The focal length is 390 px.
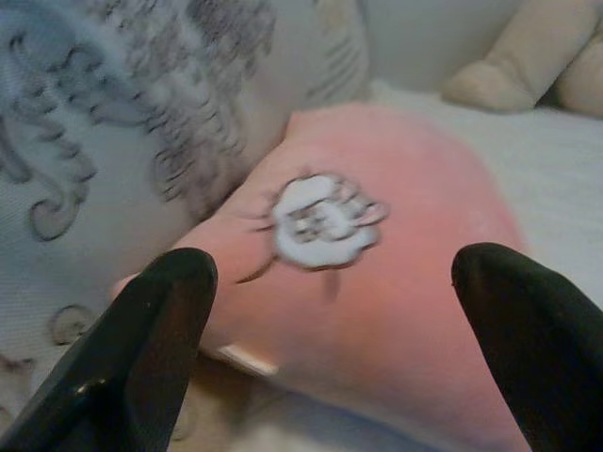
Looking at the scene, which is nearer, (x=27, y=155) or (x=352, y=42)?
(x=27, y=155)

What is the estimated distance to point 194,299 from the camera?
0.283ft

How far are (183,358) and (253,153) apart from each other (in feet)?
0.846

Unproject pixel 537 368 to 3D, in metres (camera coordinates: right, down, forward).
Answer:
(0.043, 0.026, 0.069)

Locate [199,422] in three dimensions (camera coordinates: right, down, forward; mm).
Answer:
(-63, 118, 229)

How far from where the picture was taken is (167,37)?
22.6cm

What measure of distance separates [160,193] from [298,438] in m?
0.171

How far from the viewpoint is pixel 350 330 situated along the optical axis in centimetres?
18.1

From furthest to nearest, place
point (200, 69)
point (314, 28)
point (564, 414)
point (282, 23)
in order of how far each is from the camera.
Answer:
1. point (314, 28)
2. point (282, 23)
3. point (200, 69)
4. point (564, 414)

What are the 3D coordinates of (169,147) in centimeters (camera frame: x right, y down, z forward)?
(-7.7, -4.5, 21.7)

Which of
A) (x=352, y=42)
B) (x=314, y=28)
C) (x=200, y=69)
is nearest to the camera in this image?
(x=200, y=69)

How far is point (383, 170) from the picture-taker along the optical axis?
0.884 ft

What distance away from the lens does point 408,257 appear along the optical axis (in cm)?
20.5

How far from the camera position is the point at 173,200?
0.721 ft

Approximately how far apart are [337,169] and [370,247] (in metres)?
0.080

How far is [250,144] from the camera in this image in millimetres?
317

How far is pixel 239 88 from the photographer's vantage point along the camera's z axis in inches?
12.29

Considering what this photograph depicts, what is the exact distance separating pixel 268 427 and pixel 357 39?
77.1 centimetres

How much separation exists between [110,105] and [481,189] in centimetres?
23.5

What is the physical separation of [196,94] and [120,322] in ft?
0.697

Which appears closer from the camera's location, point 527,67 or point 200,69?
point 200,69

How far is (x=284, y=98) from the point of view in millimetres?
411
